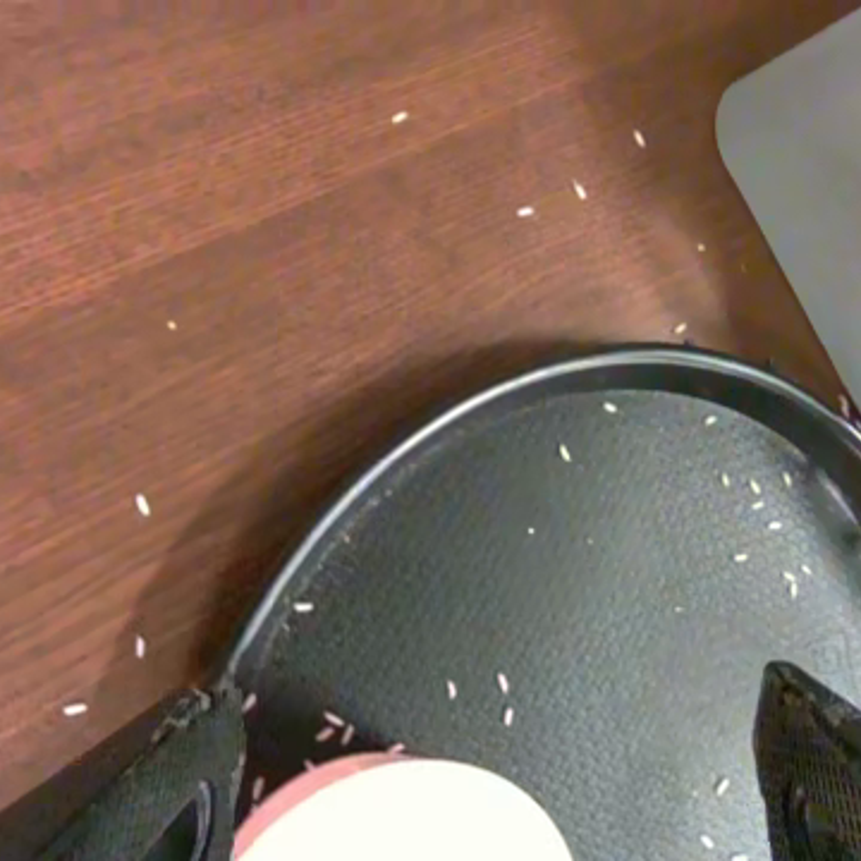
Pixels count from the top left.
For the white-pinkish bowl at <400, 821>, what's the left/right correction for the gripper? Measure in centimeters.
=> left by 2.9
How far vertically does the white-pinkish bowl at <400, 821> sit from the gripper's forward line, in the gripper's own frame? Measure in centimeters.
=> down by 12.7
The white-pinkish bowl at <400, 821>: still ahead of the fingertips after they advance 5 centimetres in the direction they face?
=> Yes.
